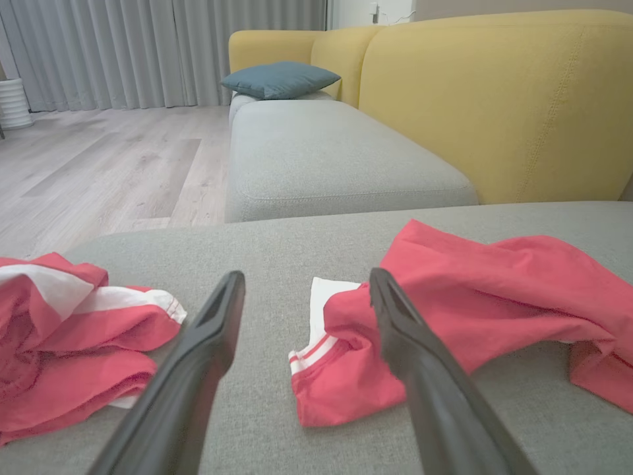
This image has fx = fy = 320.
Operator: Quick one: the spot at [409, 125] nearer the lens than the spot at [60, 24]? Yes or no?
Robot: yes
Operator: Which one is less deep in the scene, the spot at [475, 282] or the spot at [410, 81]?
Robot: Measured from the camera, the closer of the spot at [475, 282] and the spot at [410, 81] is the spot at [475, 282].
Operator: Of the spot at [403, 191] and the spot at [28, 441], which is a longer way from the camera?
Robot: Between the spot at [403, 191] and the spot at [28, 441], the object deeper in the scene is the spot at [403, 191].
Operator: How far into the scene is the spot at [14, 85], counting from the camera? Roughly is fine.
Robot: The distance from the camera to the spot at [14, 85] is 95 in.
